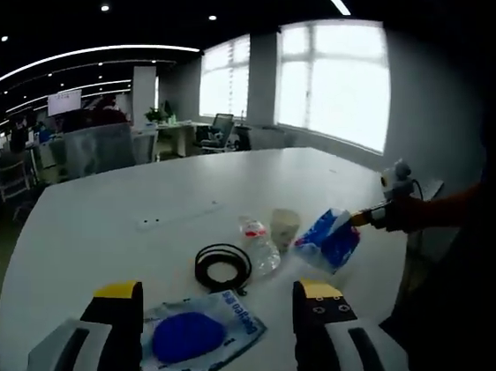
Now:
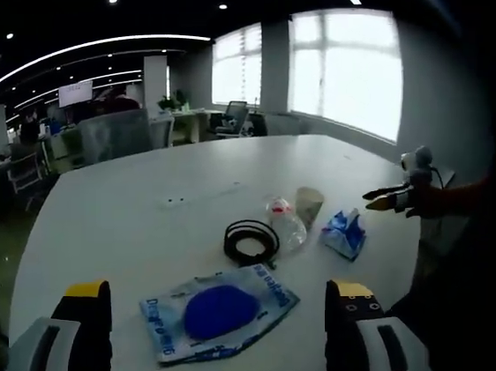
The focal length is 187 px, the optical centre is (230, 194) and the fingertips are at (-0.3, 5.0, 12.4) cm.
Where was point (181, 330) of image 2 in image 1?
[150, 352]
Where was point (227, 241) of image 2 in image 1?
[197, 267]
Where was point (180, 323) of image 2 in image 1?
[148, 346]
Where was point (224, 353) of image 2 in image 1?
out of view
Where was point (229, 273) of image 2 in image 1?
[198, 299]
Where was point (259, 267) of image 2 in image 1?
[227, 294]
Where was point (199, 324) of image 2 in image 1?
[166, 348]
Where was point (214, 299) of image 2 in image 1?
[181, 325]
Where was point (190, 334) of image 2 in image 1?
[158, 357]
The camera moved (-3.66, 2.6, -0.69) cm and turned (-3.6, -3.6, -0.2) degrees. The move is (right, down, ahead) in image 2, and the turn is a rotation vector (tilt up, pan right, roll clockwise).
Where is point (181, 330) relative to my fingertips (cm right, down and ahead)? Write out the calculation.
Same point in image 1: (150, 352)
Lens distortion: too large to triangulate
Depth by eye: about 20.7 cm
Right of the camera: about -6.8 cm
Down from the camera: about 19.3 cm
Offset = (right, down, depth) - fingertips = (-6.8, 19.3, 20.7) - (-0.3, 5.0, 12.4) = (-6.5, 14.3, 8.3) cm
If I closed now, would that point be between the fingertips? no
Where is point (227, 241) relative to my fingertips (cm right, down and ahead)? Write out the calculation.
Same point in image 1: (197, 267)
Lens distortion: too large to triangulate
Depth by eye: about 37.0 cm
Right of the camera: about -0.6 cm
Down from the camera: about 9.6 cm
Offset = (right, down, depth) - fingertips = (-0.6, 9.6, 37.0) - (-0.3, 5.0, 12.4) = (-0.3, 4.6, 24.6) cm
If I closed now, would that point be between the fingertips? no
